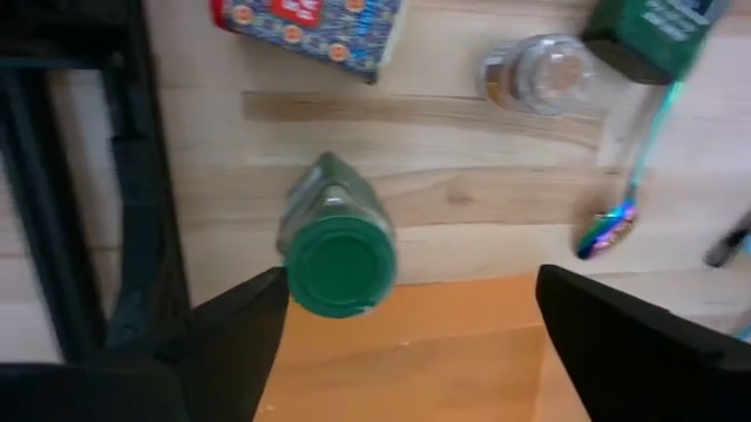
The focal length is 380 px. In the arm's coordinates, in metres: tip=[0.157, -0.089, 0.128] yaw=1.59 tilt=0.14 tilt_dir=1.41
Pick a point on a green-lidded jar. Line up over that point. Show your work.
Green-lidded jar: pixel (337, 264)
Where the gripper would land: (391, 225)
Offset right in the image ≈ -0.021 m
Offset up in the image ≈ -0.010 m
Image right, in the arm's axes = (cos(yaw), sin(yaw)) = (cos(1.59), sin(1.59)) = (-0.019, 1.000)
Image up, in the arm's axes = (-sin(yaw), cos(yaw)) = (-1.000, -0.019)
Move = offset right · image right + offset up · image up = -0.021 · (-0.019, 1.000) + (-0.010) · (-1.000, -0.019) = (0.010, -0.021) m
New position = tip + move = (0.157, -0.089) + (0.010, -0.021) = (0.167, -0.110) m
Length of the move = √(0.010² + (-0.021)²) = 0.023 m
Lined up before moving (within 0.02 m)? 0.023 ≥ 0.02, so no
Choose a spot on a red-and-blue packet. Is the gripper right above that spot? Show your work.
Red-and-blue packet: pixel (311, 29)
Where the gripper would land: (391, 225)
Offset right in the image ≈ -0.028 m
Offset up in the image ≈ 0.074 m
Image right, in the arm's axes = (cos(yaw), sin(yaw)) = (cos(1.59), sin(1.59)) = (-0.019, 1.000)
Image up, in the arm's axes = (-sin(yaw), cos(yaw)) = (-1.000, -0.019)
Move = offset right · image right + offset up · image up = -0.028 · (-0.019, 1.000) + 0.074 · (-1.000, -0.019) = (-0.073, -0.029) m
New position = tip + move = (0.157, -0.089) + (-0.073, -0.029) = (0.084, -0.118) m
Length of the move = √((-0.073)² + (-0.029)²) = 0.079 m
Lined up (within 0.02 m)? 0.079 ≥ 0.02, so no
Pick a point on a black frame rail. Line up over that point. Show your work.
Black frame rail: pixel (53, 176)
Where the gripper would land: (391, 225)
Offset right in the image ≈ -0.168 m
Offset up in the image ≈ 0.005 m
Image right, in the arm's axes = (cos(yaw), sin(yaw)) = (cos(1.59), sin(1.59)) = (-0.019, 1.000)
Image up, in the arm's axes = (-sin(yaw), cos(yaw)) = (-1.000, -0.019)
Move = offset right · image right + offset up · image up = -0.168 · (-0.019, 1.000) + 0.005 · (-1.000, -0.019) = (-0.002, -0.168) m
New position = tip + move = (0.157, -0.089) + (-0.002, -0.168) = (0.155, -0.257) m
Length of the move = √((-0.002)² + (-0.168)²) = 0.168 m
Lined up before moving (within 0.02 m)? 0.168 ≥ 0.02, so no
